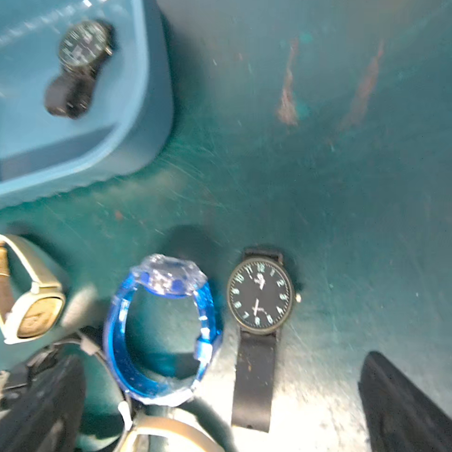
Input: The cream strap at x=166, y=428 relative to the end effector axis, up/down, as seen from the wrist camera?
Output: down: 0.10 m
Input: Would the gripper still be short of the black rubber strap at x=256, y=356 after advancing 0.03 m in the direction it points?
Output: yep
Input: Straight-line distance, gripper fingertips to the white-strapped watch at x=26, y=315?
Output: 0.16 m
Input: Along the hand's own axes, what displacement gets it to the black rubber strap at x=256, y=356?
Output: right: 0.03 m; down: 0.07 m; forward: 0.07 m
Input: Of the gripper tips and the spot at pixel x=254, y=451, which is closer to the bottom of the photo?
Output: the spot at pixel x=254, y=451
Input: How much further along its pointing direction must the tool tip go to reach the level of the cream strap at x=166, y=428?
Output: 0.04 m
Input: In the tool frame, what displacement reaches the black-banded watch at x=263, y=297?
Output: right: 0.03 m; down: 0.04 m; forward: 0.08 m
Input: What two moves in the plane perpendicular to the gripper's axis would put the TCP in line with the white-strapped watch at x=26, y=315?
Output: left: 0.12 m; down: 0.06 m
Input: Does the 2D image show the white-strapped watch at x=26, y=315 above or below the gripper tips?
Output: above
